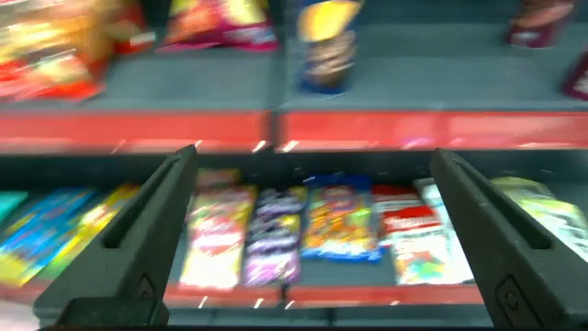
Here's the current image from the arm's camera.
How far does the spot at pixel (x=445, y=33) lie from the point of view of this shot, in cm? It's roughly 50 centimeters from the lens.
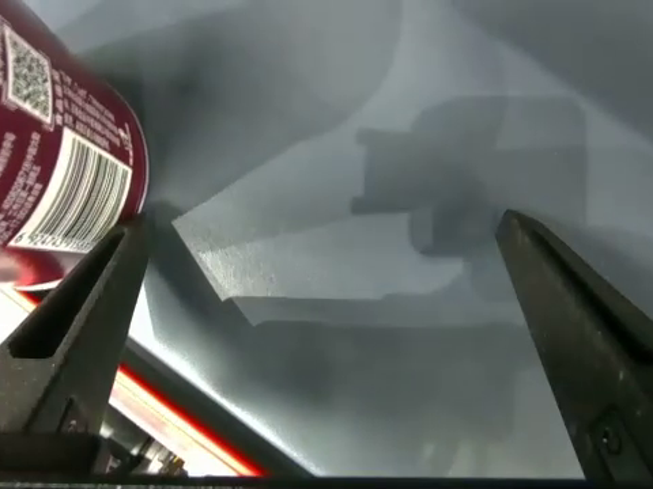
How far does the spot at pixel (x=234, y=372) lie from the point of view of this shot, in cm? It's roughly 13 centimeters from the lens.
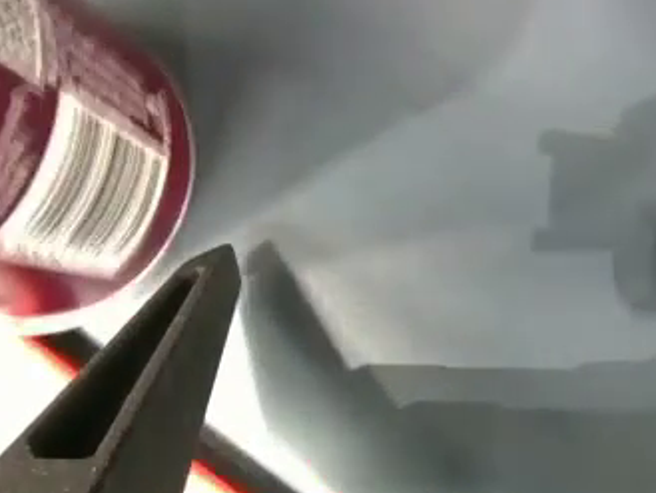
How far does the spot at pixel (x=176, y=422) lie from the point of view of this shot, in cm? It's roughly 10 centimeters from the lens.
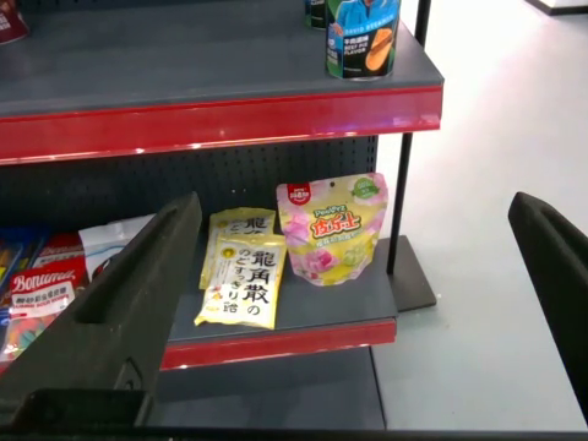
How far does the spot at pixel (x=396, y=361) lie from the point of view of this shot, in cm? It's roughly 118 centimeters from the lens.
